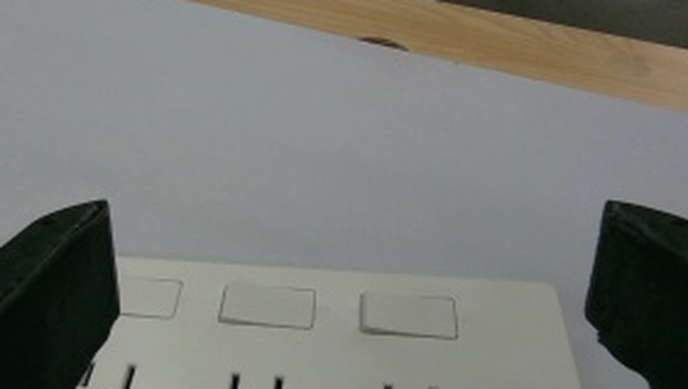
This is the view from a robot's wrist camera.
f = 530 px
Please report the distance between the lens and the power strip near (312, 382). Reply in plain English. The power strip near (312, 382) has a depth from the camera of 0.153 m.
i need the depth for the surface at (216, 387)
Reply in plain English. The z-distance from the camera to the surface at (216, 387) is 0.151 m.
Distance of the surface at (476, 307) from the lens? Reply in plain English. From where the picture was taken, the surface at (476, 307) is about 0.172 m away.
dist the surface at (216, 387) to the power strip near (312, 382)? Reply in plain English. distance from the surface at (216, 387) to the power strip near (312, 382) is roughly 0.027 m
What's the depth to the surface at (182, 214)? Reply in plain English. From the lens, the surface at (182, 214) is about 0.223 m away.
